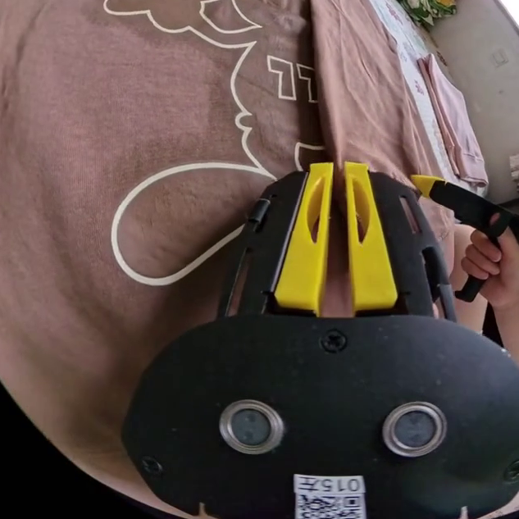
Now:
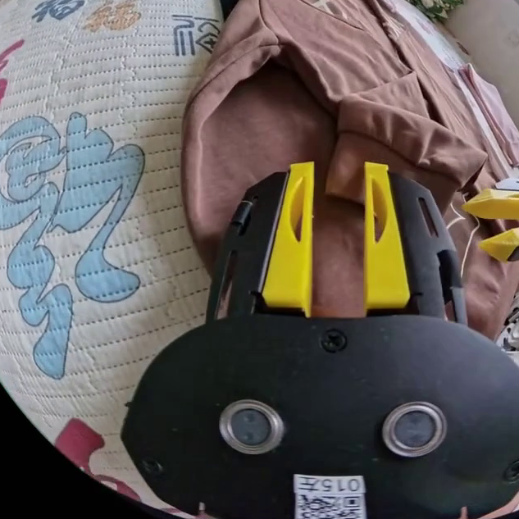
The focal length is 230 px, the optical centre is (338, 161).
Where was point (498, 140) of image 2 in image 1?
[444, 140]
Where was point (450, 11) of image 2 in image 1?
[437, 19]
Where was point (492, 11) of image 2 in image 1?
[481, 27]
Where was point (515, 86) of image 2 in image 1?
[489, 107]
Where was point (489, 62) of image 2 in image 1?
[467, 77]
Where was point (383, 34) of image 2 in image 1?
out of view
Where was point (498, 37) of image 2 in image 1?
[481, 54]
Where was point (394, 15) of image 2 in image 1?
out of view
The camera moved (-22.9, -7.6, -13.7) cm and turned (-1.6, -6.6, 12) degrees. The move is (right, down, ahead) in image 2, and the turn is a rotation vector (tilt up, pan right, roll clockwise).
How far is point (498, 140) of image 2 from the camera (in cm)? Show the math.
Same point in image 1: (444, 140)
Lens distortion: too large to triangulate
Depth by eye ~ 75.2 cm
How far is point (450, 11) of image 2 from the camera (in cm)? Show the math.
Same point in image 1: (437, 19)
Lens distortion: too large to triangulate
Depth by eye ~ 158.1 cm
